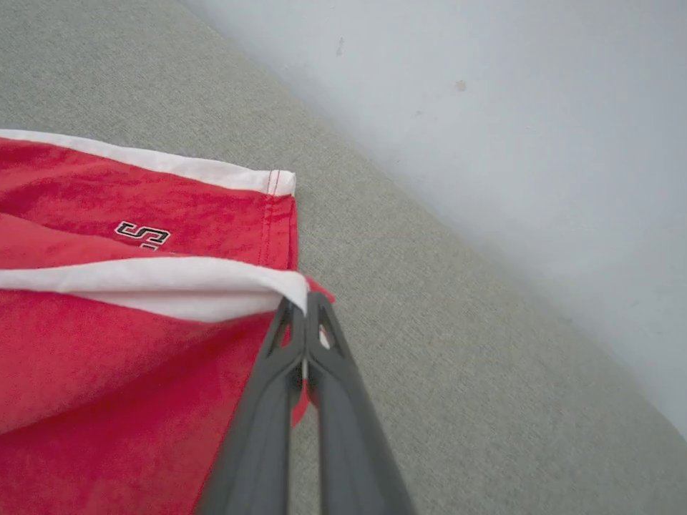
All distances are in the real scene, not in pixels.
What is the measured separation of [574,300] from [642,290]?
0.187 feet

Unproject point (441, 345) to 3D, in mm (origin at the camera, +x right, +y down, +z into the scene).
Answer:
(67, 60, 243)

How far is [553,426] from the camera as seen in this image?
0.238 meters

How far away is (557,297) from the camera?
383mm

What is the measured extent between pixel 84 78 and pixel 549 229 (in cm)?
42.6

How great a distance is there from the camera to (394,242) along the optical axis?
283 mm

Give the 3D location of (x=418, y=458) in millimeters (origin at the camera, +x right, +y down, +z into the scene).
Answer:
(43, 114, 196)

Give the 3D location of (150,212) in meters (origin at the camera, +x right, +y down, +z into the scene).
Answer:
(-0.133, -0.032, 0.233)

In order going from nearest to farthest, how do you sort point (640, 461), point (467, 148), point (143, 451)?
point (143, 451) < point (640, 461) < point (467, 148)

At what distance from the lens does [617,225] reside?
0.309m

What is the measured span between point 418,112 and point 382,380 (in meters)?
0.265

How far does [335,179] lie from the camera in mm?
300

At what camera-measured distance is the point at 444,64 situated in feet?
1.048

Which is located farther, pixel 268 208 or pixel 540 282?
pixel 540 282

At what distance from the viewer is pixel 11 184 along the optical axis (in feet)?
0.680

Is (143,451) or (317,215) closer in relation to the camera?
(143,451)

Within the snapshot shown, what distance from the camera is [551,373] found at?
0.859 feet

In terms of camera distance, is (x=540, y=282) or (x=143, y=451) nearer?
(x=143, y=451)

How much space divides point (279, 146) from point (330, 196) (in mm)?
63

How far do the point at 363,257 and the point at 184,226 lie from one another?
12.9 centimetres

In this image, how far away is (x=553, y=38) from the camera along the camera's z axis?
265mm

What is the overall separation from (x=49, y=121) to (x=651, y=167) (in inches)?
17.19

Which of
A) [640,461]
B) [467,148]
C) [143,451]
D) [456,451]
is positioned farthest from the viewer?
[467,148]
